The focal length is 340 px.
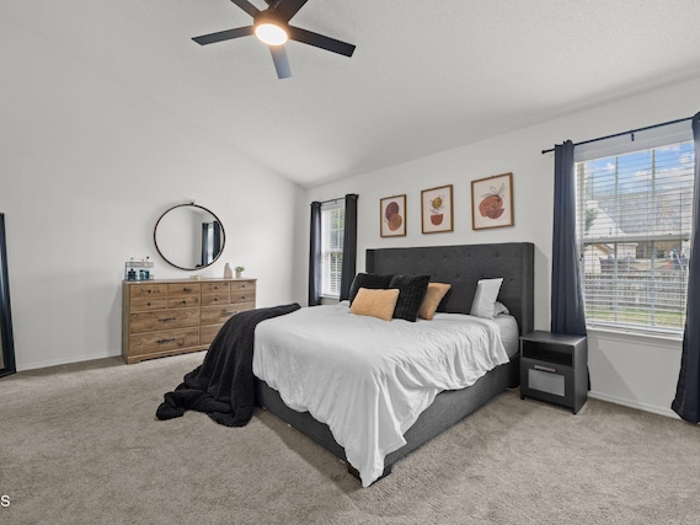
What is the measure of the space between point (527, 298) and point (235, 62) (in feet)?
12.0

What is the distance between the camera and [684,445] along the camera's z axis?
2.08 m

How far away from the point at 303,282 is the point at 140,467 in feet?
13.6

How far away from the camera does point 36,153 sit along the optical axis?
3802 millimetres

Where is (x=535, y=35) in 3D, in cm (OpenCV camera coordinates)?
(130, -159, 234)

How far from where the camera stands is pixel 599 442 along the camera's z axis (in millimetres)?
2162

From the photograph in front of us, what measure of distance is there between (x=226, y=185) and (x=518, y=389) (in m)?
4.61

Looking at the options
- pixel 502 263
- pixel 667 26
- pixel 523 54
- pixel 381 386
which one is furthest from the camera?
pixel 502 263

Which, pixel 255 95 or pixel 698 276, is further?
pixel 255 95

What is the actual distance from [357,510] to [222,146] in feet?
16.2

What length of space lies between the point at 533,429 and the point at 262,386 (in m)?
1.98

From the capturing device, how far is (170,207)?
4717mm

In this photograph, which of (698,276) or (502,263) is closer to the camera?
(698,276)

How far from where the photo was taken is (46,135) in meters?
3.85

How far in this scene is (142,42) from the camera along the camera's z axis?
11.5 ft

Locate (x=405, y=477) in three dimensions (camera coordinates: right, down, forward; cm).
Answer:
(30, 115, 182)

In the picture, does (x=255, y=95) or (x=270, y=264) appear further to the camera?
(x=270, y=264)

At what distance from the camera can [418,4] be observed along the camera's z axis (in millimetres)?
2340

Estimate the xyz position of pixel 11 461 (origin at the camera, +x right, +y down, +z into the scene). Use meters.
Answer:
(-1.93, 1.14, 2.03)

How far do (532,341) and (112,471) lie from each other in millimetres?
2975

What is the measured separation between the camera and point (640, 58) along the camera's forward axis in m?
2.32

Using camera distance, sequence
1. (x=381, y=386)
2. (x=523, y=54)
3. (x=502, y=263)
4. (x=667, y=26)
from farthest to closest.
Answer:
(x=502, y=263), (x=523, y=54), (x=667, y=26), (x=381, y=386)

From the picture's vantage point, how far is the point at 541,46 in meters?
2.40
